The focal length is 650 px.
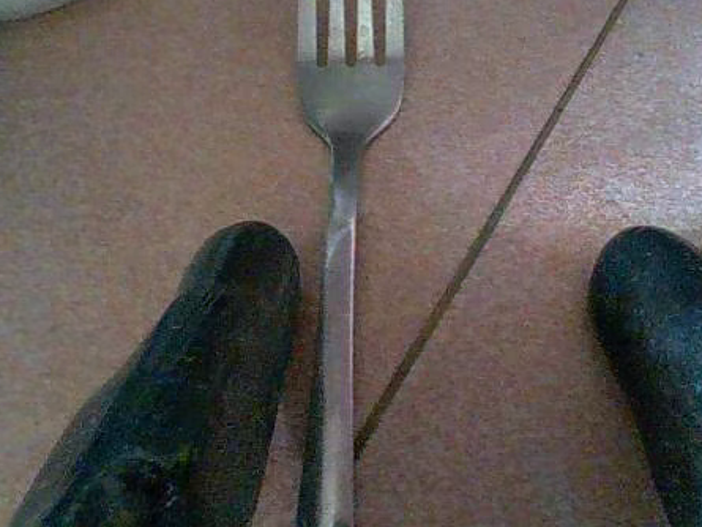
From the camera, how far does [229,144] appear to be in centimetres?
12.7

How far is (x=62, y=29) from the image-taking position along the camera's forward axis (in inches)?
5.87

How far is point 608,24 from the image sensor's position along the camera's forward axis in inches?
5.31

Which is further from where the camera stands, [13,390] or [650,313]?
[13,390]

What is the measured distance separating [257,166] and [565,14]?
0.078 meters

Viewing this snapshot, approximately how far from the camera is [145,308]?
0.367 ft

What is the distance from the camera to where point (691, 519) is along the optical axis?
68 millimetres

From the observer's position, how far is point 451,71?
132 mm

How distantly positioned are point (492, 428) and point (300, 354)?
3.3 cm

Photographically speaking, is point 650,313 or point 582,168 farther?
point 582,168

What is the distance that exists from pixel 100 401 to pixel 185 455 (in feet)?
0.038

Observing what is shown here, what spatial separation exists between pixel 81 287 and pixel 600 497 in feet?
0.298

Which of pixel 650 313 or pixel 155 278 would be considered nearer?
pixel 650 313

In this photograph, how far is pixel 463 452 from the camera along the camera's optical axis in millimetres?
92

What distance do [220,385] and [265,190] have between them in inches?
2.29

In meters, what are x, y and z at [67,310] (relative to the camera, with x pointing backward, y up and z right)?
(-0.114, -0.008, -0.048)

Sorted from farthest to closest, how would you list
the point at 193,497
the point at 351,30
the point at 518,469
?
the point at 351,30 → the point at 518,469 → the point at 193,497

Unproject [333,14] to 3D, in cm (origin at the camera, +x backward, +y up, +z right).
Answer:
(-14.0, 5.6, -0.4)

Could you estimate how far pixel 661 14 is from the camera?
0.134 meters

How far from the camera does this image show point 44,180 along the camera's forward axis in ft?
0.420

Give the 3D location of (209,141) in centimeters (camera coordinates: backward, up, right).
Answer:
(-12.8, 2.4, -2.8)

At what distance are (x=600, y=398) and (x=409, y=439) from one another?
0.096 ft

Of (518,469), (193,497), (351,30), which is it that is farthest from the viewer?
(351,30)
